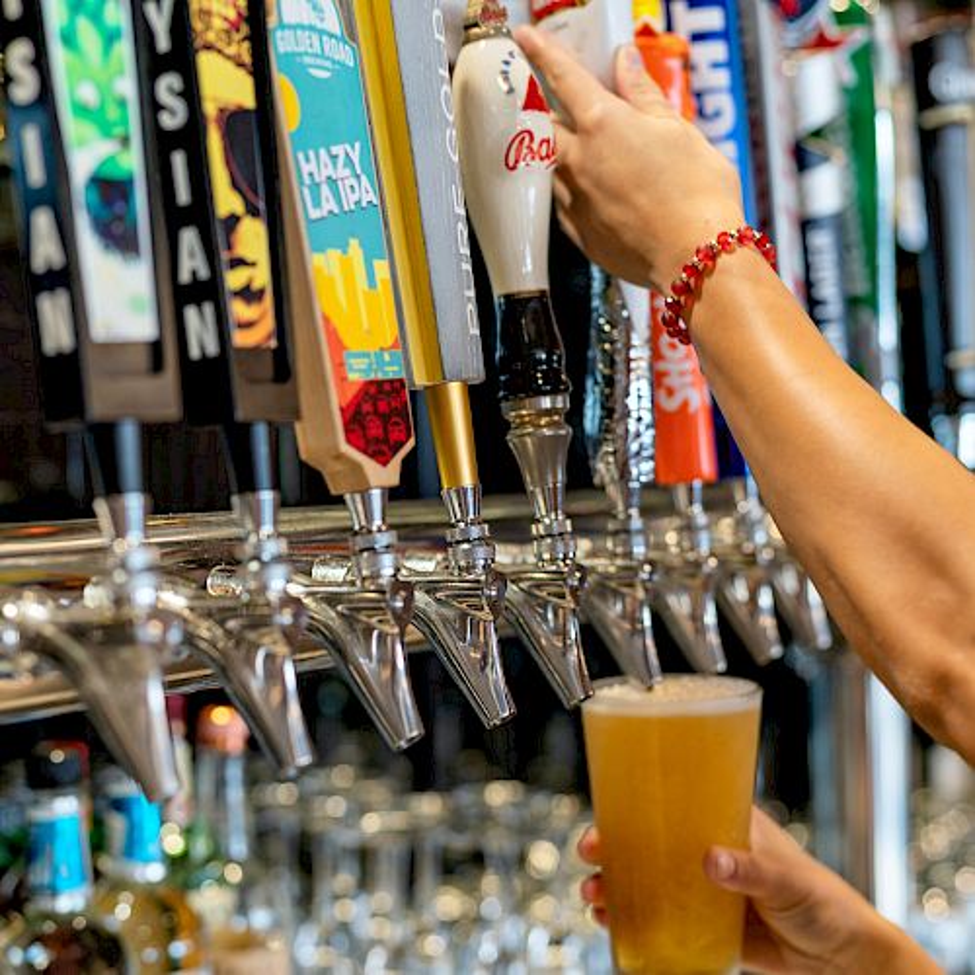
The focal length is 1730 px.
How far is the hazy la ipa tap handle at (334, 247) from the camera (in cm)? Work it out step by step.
Edges: (300, 0), (362, 491)
Real size ≈ 25.8 cm
Apparent size = √((362 − 300)² + (491 − 0)²) = 495 px
Depth = focal length × real size ÷ apparent size = 1730 × 25.8 ÷ 495 = 90.2 cm
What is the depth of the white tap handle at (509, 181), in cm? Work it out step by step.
Edges: (494, 36), (522, 293)
Real size ≈ 16.1 cm
Apparent size = √((522 − 494)² + (293 − 36)²) = 259 px
Depth = focal length × real size ÷ apparent size = 1730 × 16.1 ÷ 259 = 107.5 cm
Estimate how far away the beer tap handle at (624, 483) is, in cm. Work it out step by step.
Edges: (612, 279), (622, 672)
Real size ≈ 28.1 cm
Apparent size = √((622 − 612)² + (672 − 279)²) = 393 px
Depth = focal length × real size ÷ apparent size = 1730 × 28.1 ÷ 393 = 123.7 cm
